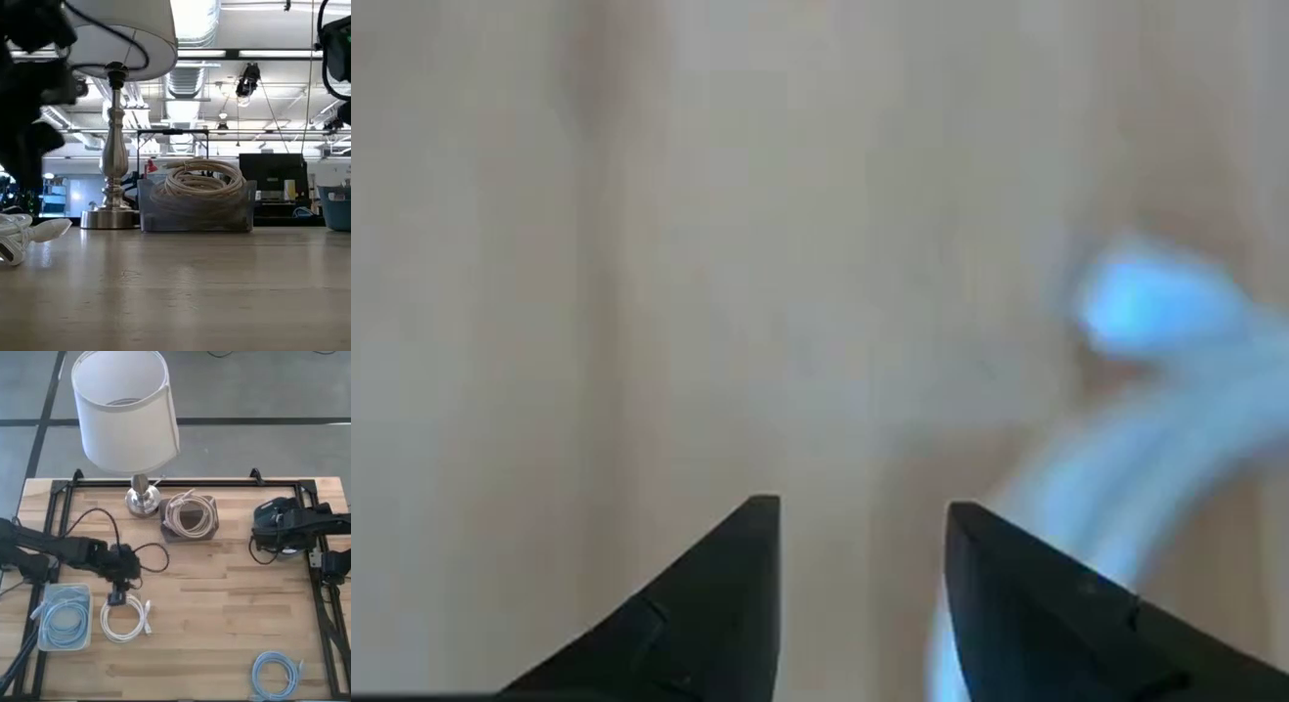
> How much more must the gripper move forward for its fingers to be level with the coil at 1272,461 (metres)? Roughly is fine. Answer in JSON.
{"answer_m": 0.07}
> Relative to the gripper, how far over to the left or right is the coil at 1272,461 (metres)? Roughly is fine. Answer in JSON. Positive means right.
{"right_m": 0.10}
